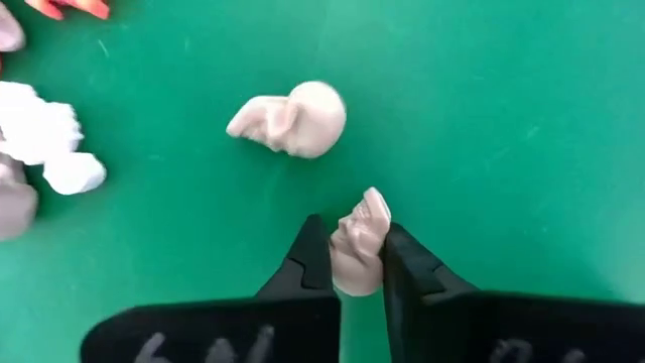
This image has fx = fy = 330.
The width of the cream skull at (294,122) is 0.8 inches.
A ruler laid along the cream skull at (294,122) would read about 1.3 inches.
